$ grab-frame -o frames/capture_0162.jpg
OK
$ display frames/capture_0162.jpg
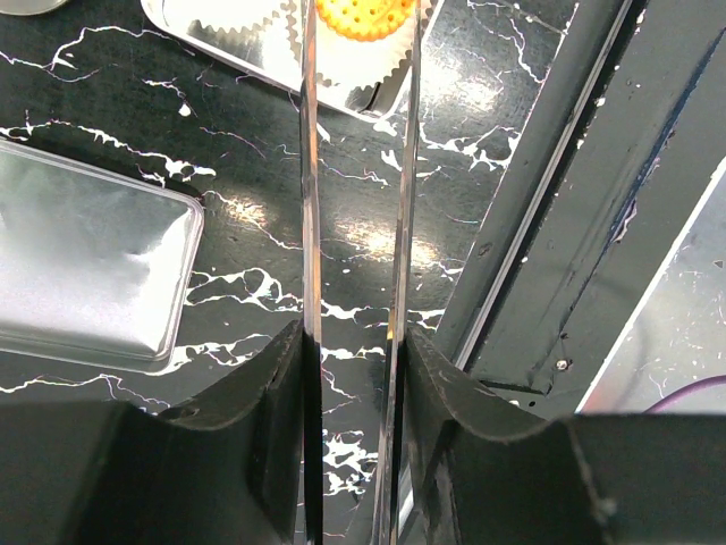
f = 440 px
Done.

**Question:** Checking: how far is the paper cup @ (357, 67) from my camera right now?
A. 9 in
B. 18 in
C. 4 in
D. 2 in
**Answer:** A

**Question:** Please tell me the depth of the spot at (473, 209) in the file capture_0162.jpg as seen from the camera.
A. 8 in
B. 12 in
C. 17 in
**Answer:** B

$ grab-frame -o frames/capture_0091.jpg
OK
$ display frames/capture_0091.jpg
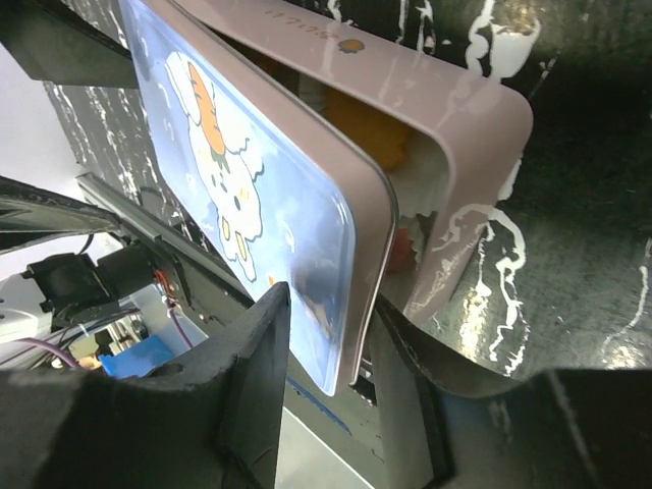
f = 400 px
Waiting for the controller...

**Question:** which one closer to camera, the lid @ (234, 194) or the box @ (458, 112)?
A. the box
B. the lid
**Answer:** A

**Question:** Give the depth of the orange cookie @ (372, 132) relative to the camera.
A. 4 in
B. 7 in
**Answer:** B

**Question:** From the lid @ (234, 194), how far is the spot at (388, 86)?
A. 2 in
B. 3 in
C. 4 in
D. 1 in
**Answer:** B

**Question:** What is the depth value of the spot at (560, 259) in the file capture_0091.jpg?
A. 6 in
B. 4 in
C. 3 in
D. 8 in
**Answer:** A

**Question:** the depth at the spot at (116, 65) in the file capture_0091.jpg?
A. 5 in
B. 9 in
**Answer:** B

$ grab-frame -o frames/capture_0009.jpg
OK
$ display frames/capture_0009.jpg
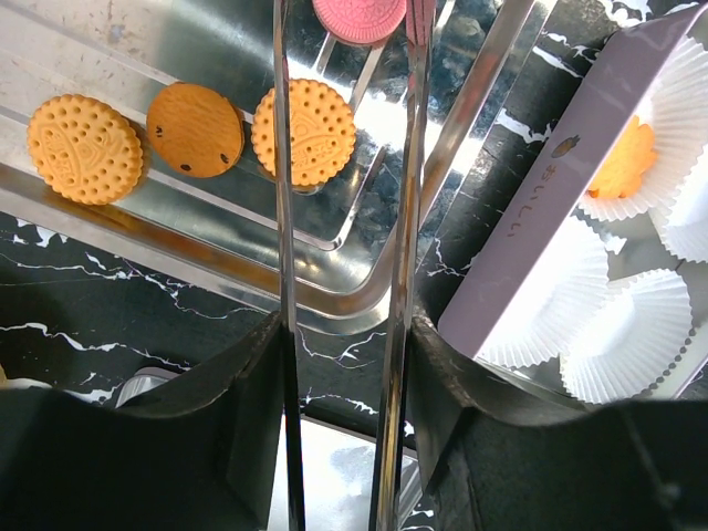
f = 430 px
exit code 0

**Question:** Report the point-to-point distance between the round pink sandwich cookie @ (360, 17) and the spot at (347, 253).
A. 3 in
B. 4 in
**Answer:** B

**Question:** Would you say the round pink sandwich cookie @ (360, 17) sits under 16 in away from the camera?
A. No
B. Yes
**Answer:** B

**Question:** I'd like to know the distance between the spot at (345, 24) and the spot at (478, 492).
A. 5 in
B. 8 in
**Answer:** B

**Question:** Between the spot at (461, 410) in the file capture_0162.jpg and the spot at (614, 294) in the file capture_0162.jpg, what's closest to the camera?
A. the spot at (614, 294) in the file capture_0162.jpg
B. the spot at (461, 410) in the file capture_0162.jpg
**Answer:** B

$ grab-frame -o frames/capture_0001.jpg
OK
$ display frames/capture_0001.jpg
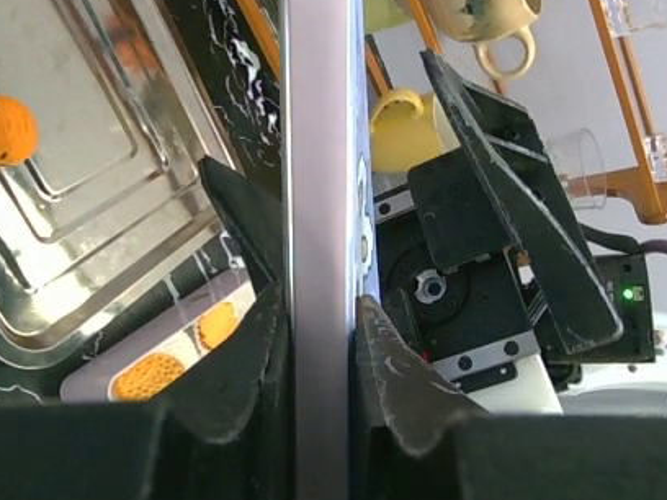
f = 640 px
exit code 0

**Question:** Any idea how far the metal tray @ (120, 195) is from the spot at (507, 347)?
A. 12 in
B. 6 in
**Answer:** A

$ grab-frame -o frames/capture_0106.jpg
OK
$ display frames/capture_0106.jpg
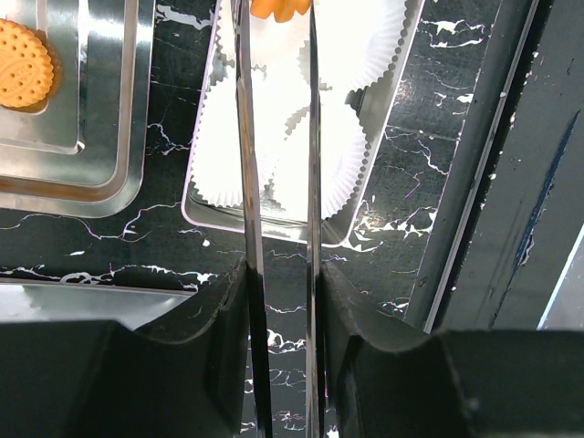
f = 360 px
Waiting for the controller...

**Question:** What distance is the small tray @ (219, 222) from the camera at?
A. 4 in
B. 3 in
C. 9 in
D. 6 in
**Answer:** C

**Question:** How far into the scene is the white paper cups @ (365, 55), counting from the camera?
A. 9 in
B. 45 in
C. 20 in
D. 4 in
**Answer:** A

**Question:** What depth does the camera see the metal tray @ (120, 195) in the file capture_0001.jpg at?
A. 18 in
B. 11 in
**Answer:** A

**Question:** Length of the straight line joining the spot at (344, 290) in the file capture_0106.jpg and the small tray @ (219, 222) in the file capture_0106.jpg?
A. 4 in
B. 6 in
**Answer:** B

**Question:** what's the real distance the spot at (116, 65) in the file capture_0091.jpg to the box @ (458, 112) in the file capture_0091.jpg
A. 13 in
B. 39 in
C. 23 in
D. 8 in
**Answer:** D

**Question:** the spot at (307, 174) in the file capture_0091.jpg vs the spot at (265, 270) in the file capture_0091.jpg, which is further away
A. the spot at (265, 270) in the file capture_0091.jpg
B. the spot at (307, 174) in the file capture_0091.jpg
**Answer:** A

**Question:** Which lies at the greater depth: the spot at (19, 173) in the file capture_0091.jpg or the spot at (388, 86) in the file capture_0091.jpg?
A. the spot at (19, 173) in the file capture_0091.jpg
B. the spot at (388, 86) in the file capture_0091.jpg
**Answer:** A

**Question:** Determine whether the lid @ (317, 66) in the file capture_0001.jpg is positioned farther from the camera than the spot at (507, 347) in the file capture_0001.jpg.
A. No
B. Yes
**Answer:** A

